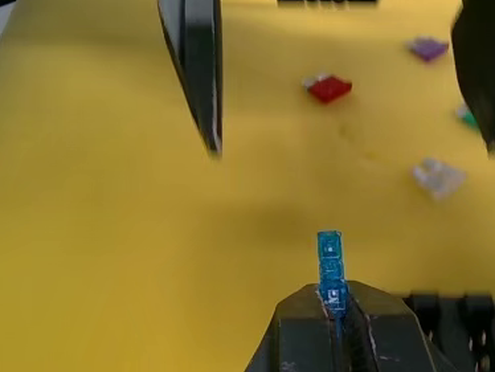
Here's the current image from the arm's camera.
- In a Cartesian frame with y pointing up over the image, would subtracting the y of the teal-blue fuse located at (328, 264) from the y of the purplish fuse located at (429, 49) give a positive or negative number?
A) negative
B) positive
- B) positive
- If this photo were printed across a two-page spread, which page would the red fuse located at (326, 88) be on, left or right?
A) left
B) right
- B) right
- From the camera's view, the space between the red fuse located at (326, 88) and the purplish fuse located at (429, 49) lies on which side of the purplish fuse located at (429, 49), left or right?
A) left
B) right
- A) left
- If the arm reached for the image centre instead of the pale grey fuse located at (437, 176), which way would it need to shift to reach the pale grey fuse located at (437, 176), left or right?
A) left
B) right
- B) right
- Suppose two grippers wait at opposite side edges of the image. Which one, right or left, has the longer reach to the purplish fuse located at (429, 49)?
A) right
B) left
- B) left
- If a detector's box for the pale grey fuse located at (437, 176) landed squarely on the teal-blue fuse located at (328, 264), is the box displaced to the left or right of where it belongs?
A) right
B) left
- B) left
